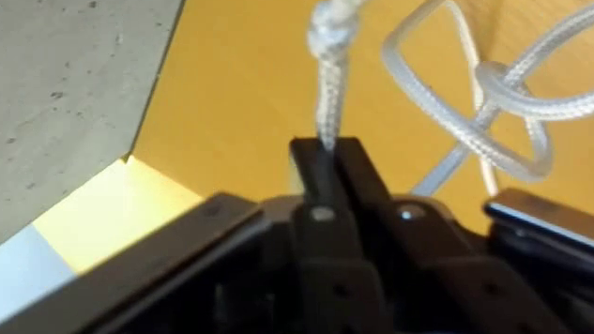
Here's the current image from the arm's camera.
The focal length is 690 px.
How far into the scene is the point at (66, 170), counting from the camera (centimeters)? 69.3 centimeters.
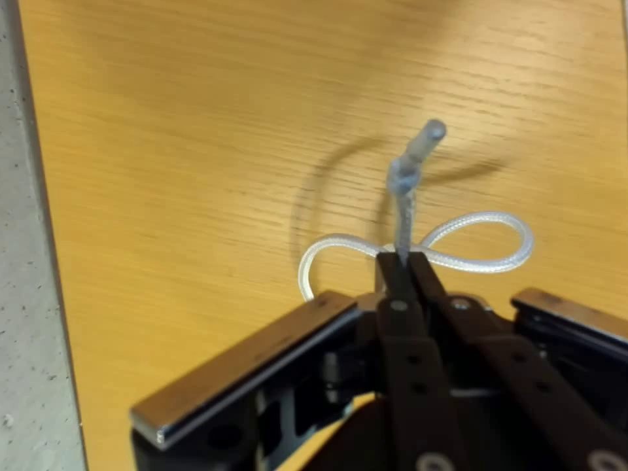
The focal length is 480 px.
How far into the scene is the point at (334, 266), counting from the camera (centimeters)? 31.1 centimeters.
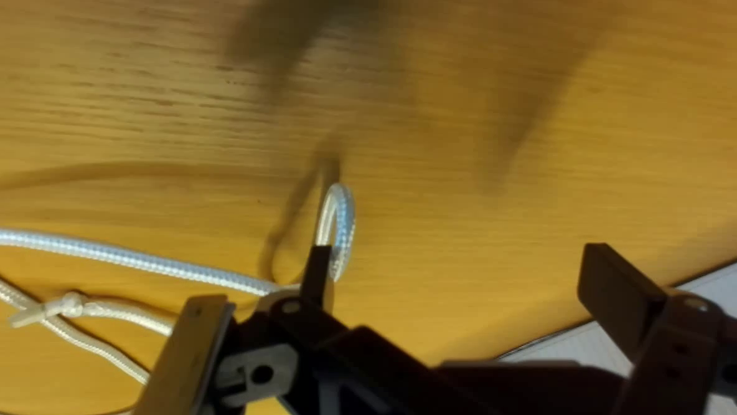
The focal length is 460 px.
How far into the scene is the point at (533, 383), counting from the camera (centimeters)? 8.8 centimeters.
